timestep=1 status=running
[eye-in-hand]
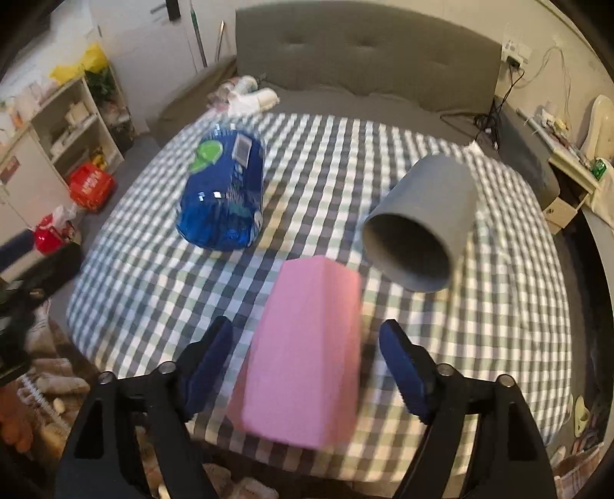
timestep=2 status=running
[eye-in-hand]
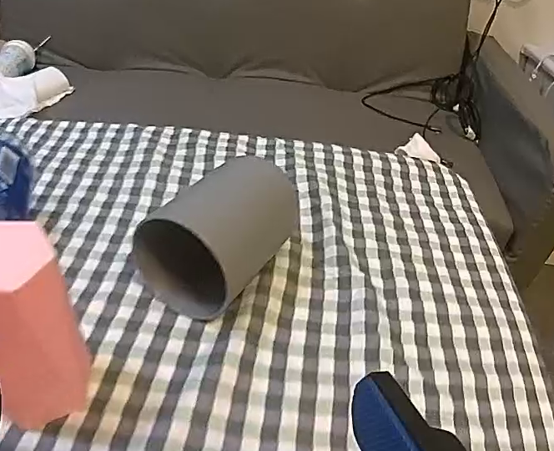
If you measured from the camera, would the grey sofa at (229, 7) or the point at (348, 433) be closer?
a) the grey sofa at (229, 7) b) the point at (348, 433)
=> b) the point at (348, 433)
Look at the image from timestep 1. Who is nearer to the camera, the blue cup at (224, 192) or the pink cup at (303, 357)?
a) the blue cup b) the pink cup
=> b) the pink cup
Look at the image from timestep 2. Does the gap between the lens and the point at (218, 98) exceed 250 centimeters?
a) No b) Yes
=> a) No
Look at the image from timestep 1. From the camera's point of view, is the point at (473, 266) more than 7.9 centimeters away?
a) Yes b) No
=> a) Yes
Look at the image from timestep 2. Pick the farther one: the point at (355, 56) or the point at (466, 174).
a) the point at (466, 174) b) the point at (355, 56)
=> b) the point at (355, 56)
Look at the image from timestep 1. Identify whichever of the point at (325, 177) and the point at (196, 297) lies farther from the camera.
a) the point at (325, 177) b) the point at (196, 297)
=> a) the point at (325, 177)
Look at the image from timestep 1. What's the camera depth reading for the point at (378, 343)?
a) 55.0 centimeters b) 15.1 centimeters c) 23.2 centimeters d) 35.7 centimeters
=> b) 15.1 centimeters
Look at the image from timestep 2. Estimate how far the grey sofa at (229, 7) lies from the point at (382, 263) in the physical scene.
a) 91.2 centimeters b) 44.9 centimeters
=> a) 91.2 centimeters
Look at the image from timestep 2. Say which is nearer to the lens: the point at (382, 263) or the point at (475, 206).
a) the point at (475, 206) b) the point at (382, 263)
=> b) the point at (382, 263)
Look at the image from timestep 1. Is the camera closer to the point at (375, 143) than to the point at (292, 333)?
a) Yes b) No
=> b) No
